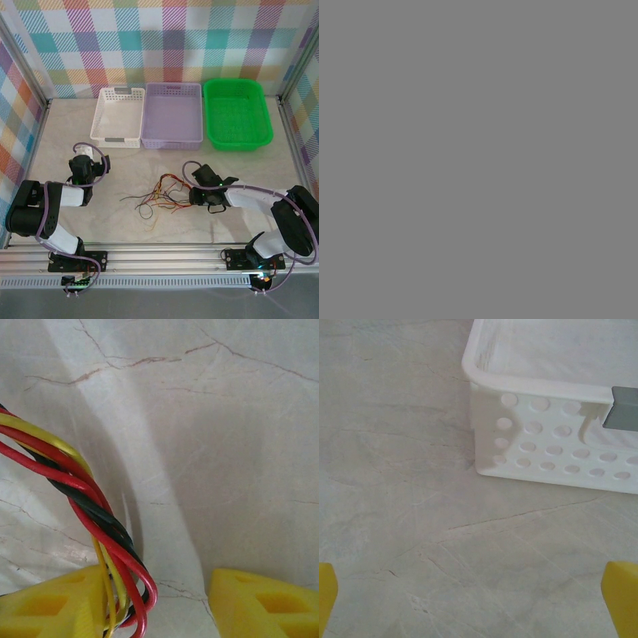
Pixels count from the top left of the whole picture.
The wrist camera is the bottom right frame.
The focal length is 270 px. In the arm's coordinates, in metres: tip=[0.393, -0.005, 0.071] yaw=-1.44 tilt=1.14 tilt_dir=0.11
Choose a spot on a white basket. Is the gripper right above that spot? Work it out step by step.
White basket: pixel (544, 428)
Where the gripper would land: (465, 612)
Gap right in the picture ≈ 0.037 m
Gap up in the picture ≈ 0.069 m
Picture right, in the arm's axes = (cos(yaw), sin(yaw)) = (cos(-1.44), sin(-1.44)) = (0.130, -0.991)
Picture up, in the arm's axes = (-sin(yaw), cos(yaw)) = (0.991, 0.130)
Move = gap right × picture right + gap up × picture up = 0.037 × (0.130, -0.991) + 0.069 × (0.991, 0.130) = (0.073, -0.028) m
Goal = tip + move = (0.393, -0.005) + (0.073, -0.028) = (0.466, -0.033) m
Distance to move = √(0.073² + (-0.028)²) = 0.078 m
Lined up (within 0.02 m)? 0.078 ≥ 0.02, so no
